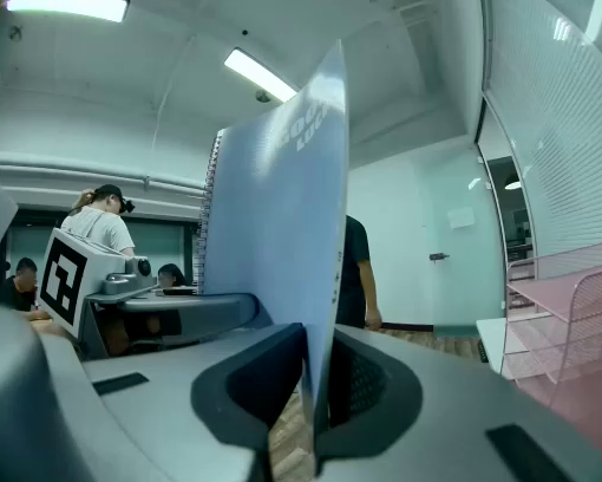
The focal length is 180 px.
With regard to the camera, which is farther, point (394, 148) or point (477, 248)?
point (394, 148)

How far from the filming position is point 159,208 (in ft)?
6.214

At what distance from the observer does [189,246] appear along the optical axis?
226.0 centimetres

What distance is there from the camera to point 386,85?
6.286ft

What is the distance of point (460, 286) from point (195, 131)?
415.4 cm

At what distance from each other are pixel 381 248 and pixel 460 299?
47.53 inches

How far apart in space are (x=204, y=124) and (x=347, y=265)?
295.3 centimetres

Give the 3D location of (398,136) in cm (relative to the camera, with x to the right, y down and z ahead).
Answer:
(140.7, -153.8, 216.0)

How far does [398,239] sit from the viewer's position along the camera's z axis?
7.109 ft

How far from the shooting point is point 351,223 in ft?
3.284

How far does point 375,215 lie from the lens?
239.8 cm

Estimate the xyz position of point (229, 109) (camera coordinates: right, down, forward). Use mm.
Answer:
(-1072, -1916, 2176)

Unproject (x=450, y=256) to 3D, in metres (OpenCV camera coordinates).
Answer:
(1.756, 0.194, 1.699)

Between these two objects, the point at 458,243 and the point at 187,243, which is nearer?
the point at 458,243

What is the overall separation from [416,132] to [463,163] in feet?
2.611

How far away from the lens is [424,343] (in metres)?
1.621

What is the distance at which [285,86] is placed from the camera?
57.65 inches

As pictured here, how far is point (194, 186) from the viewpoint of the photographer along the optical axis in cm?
199.3

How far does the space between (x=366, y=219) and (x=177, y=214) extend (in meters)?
2.583

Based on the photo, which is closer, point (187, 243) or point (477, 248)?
point (477, 248)

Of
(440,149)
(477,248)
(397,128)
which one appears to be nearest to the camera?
(477,248)

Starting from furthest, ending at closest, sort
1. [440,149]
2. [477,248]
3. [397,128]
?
[397,128] > [440,149] > [477,248]

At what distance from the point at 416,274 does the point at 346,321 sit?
1574 mm
